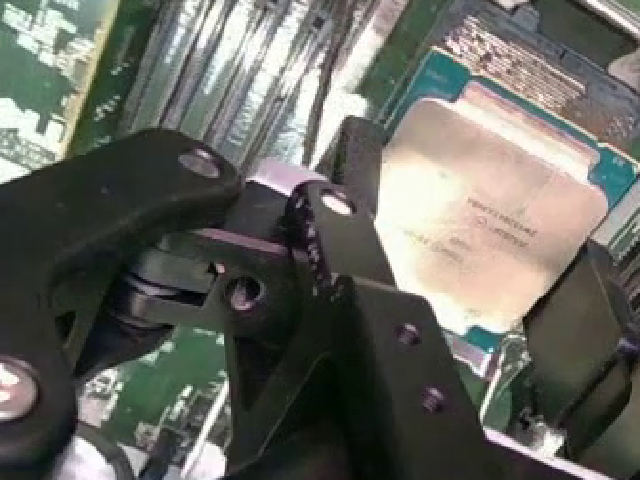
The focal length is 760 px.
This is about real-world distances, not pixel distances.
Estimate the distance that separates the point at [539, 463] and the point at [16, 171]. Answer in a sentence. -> They're about 15.5 centimetres apart.
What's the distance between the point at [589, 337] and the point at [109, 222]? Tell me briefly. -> Around 8.4 centimetres, point to point.
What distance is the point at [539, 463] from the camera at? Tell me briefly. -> Somewhere near 8.6 centimetres.
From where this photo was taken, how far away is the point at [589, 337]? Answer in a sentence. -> That's 12.9 centimetres.
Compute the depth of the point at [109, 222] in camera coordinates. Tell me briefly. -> Depth: 8.9 centimetres.
